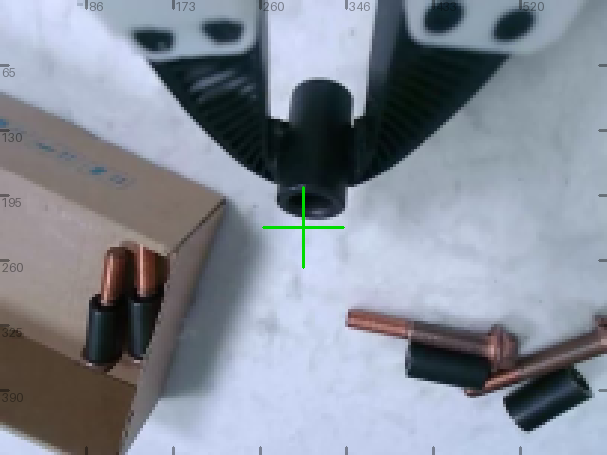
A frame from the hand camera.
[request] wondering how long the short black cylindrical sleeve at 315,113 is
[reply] roughly 41 millimeters
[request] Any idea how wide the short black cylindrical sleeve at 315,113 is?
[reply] roughly 19 millimeters
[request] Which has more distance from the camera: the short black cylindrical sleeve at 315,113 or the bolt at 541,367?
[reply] the bolt
